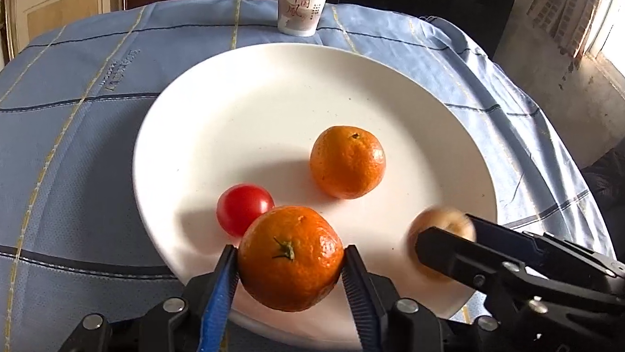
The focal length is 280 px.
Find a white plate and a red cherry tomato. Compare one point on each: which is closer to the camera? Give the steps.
White plate: at (294, 88), depth ≈ 24.4 cm
Red cherry tomato: at (244, 208), depth ≈ 13.9 cm
Comparison: 13.9 < 24.4
Answer: red cherry tomato
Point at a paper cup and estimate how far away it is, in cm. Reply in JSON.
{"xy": [303, 2], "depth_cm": 29.3}
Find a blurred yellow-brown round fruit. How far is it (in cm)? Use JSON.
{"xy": [432, 223], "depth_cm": 12.7}
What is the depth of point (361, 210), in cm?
18.2
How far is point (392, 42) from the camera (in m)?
0.379
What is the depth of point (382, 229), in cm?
17.6
